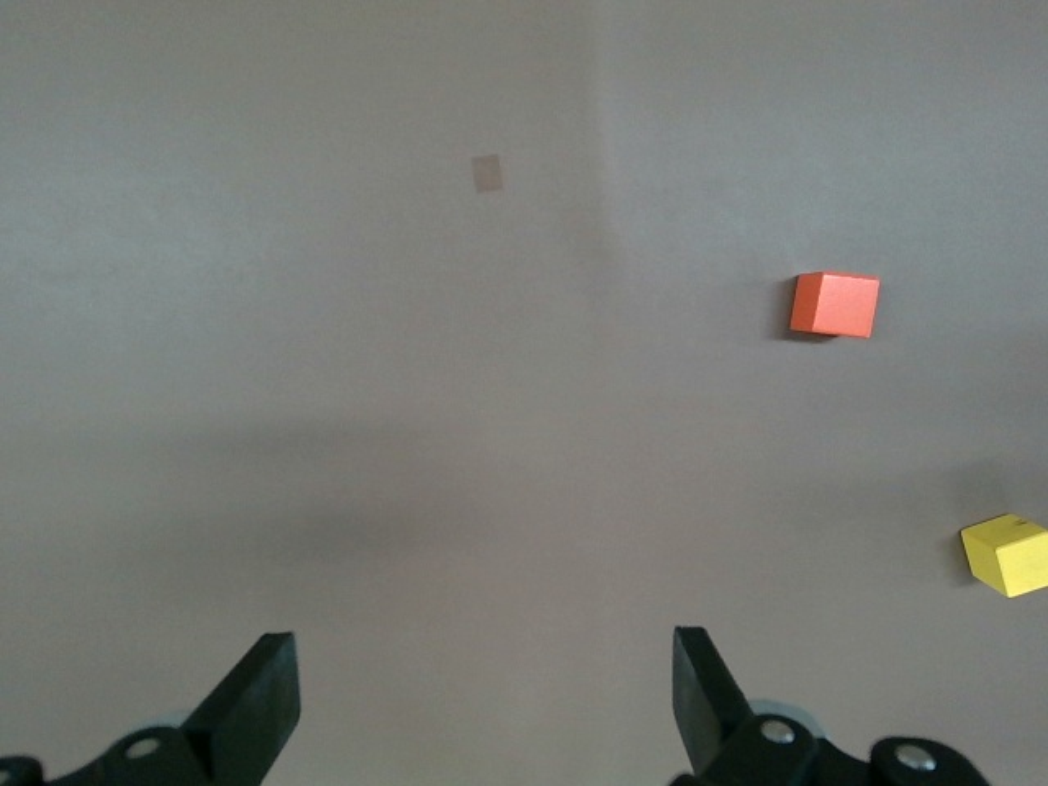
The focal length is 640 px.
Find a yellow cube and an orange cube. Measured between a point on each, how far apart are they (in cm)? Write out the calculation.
Yellow cube: at (1006, 547), depth ~ 54.8 cm
Orange cube: at (835, 303), depth ~ 51.5 cm
Difference across the image ~ 26.6 cm
Depth difference = 54.8 - 51.5 = 3.3 cm
Total distance = sqrt(difference across the image**2 + depth difference**2) = sqrt(26.6**2 + 3.3**2) = 26.8 cm
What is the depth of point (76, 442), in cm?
57.9
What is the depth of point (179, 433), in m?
0.578
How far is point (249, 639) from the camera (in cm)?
60.7
